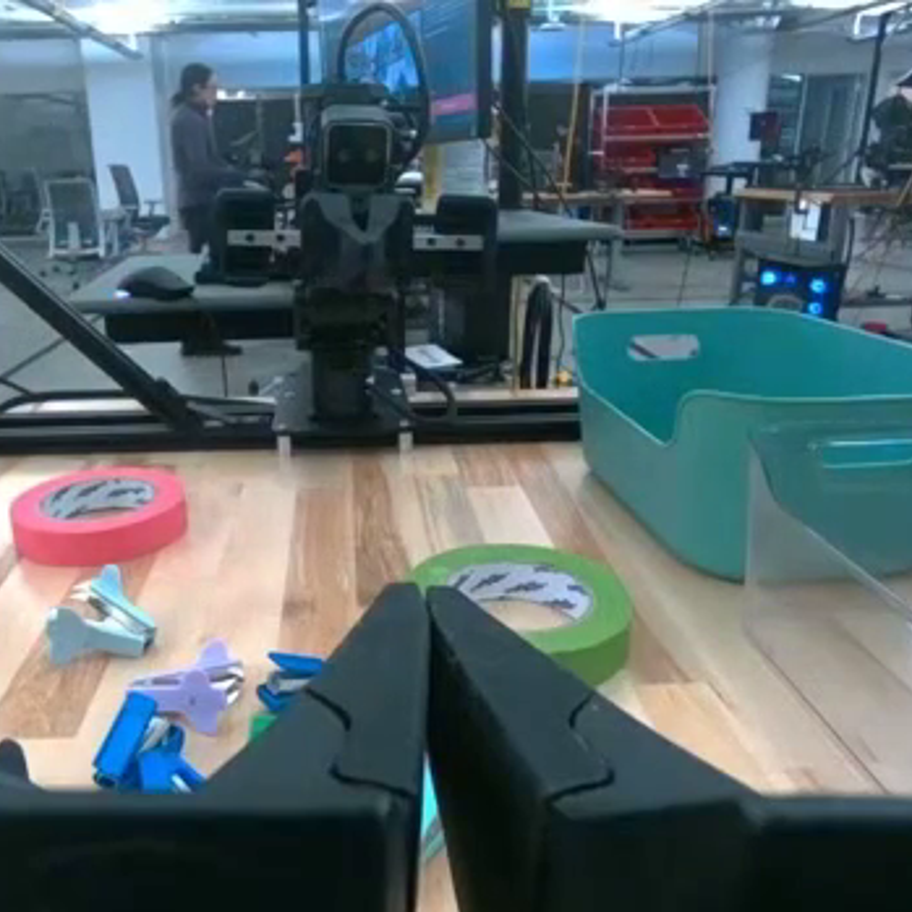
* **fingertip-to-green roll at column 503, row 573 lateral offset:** Right by 3.2 inches
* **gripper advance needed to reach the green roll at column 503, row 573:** 13.2 inches
